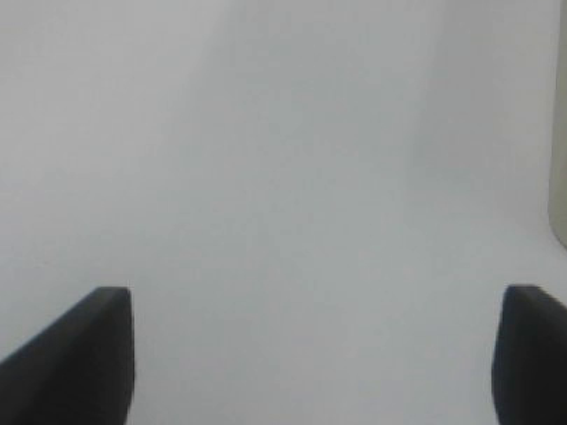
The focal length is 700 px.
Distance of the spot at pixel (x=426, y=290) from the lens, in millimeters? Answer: 387 mm
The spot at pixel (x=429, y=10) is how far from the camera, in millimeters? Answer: 514 mm
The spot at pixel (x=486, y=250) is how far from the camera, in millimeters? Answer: 400 mm
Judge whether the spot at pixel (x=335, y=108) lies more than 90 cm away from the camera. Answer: no
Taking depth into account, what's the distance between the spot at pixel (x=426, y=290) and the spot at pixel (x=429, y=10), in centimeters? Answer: 23.4 cm
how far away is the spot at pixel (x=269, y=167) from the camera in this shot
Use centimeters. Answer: 43.5 cm
